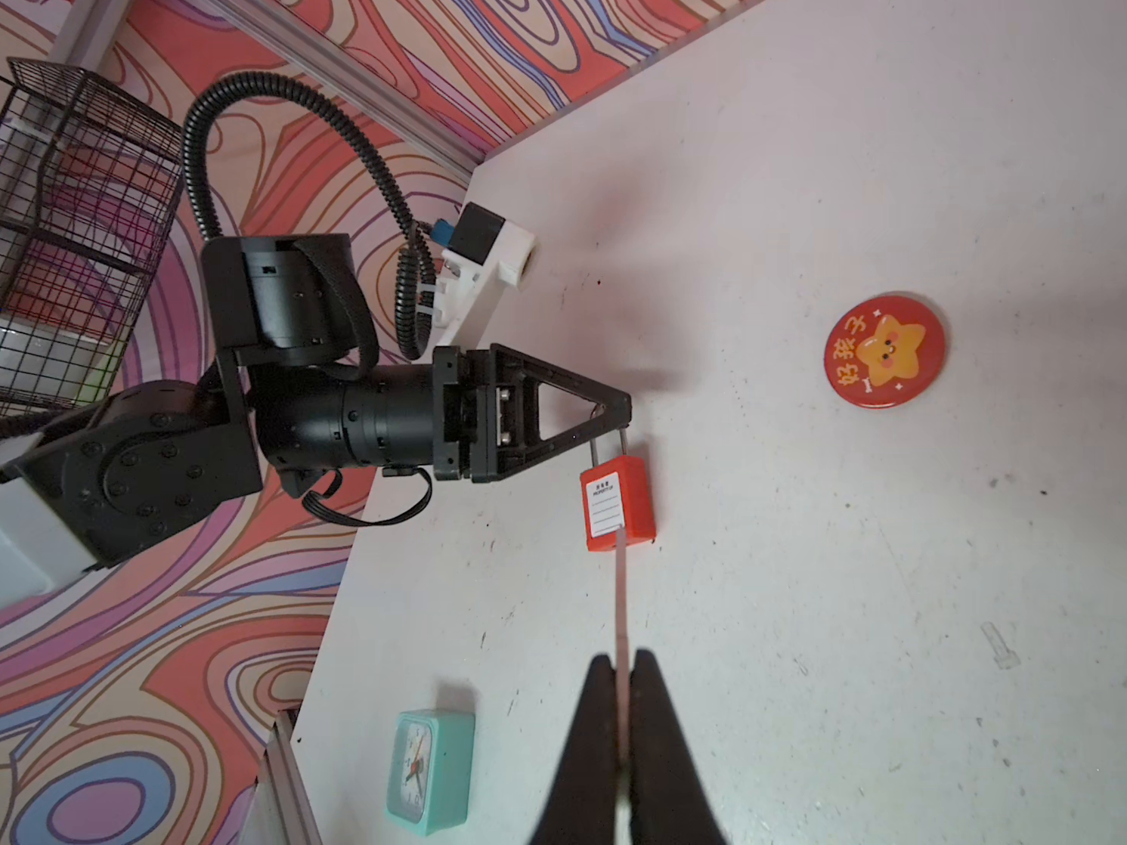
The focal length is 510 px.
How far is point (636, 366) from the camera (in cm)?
34.8
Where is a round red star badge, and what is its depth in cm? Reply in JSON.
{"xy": [889, 339], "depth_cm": 22.4}
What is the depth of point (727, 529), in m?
0.262
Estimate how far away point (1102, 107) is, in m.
0.199
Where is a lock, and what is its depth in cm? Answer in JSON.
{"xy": [617, 481], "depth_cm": 29.8}
